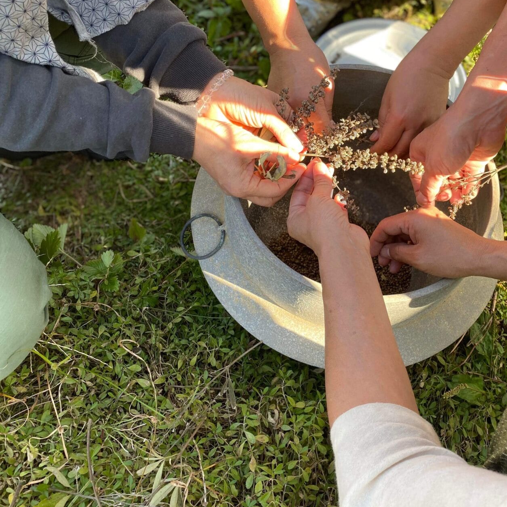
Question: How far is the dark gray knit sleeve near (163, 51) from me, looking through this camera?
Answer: 92.7 centimetres

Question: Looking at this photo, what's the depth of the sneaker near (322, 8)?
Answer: 129.9 centimetres

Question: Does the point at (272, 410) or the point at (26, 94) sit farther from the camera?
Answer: the point at (272, 410)

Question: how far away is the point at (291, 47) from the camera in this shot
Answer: 94.6 centimetres

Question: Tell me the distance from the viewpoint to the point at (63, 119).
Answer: 84.3 centimetres

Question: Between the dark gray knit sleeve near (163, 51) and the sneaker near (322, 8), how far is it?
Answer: 44.2 centimetres

